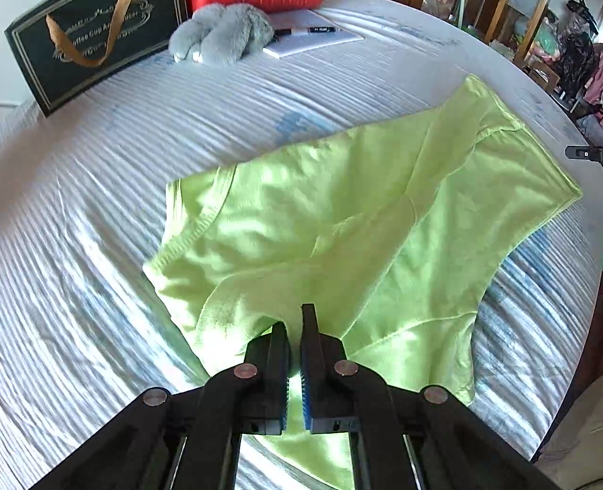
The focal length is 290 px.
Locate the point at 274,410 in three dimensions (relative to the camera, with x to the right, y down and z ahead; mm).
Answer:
(-7, 44, 68)

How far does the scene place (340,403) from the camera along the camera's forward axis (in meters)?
0.070

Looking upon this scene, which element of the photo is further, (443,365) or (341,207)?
(341,207)

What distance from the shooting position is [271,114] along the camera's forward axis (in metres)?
0.299

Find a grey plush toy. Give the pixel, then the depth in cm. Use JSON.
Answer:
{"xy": [221, 32], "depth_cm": 31.4}

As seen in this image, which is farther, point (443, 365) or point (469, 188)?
point (469, 188)

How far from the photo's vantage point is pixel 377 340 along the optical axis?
0.630 ft

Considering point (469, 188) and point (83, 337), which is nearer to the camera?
point (83, 337)

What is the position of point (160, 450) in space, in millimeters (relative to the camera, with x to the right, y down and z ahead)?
(-32, 48, 50)

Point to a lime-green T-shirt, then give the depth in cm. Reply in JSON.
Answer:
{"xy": [341, 219], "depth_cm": 22.2}

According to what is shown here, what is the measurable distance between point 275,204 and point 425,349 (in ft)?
0.519

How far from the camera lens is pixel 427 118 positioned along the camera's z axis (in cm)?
30.8

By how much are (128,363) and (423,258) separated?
9.53 inches

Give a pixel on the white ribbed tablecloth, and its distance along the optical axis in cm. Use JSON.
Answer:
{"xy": [57, 248], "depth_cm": 20.7}

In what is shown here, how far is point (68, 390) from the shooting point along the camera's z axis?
6.10 inches

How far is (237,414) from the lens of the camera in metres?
0.063

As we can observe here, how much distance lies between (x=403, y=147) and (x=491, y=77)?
0.414m

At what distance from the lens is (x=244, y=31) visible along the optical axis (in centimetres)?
32.6

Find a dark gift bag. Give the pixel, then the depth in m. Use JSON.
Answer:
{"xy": [95, 30], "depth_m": 0.254}

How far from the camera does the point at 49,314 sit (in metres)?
0.180

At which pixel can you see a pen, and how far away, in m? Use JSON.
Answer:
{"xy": [322, 30], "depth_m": 0.406}
